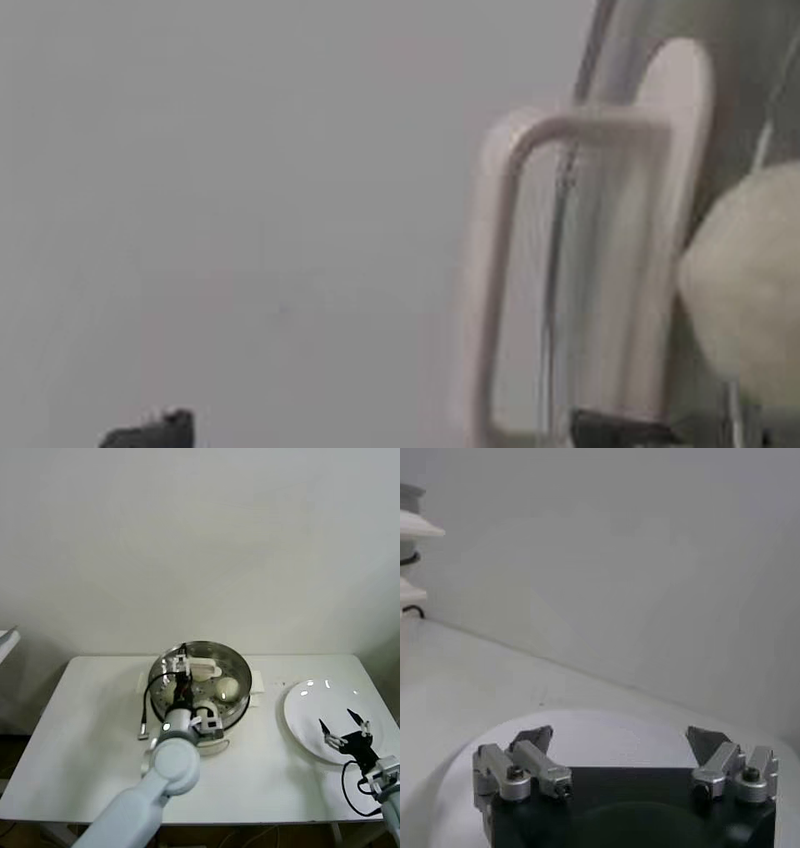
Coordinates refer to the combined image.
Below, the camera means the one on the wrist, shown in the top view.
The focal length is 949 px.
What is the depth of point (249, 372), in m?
0.52
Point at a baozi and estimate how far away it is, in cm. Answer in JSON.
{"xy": [796, 279], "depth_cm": 27.4}
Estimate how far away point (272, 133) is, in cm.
52.1
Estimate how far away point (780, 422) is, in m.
0.32
